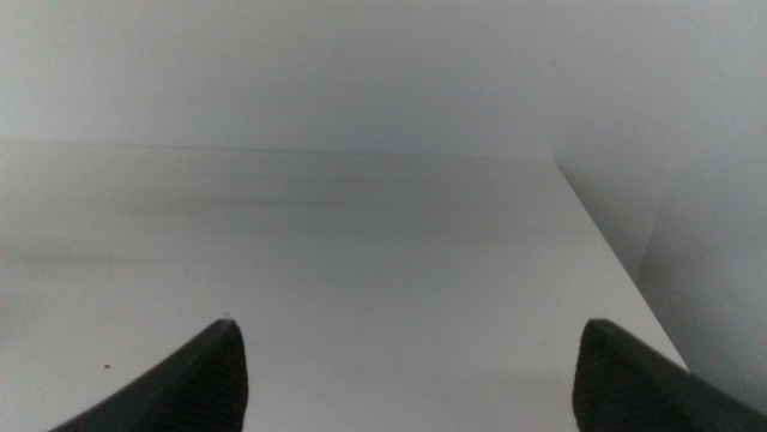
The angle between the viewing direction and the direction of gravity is 62°.
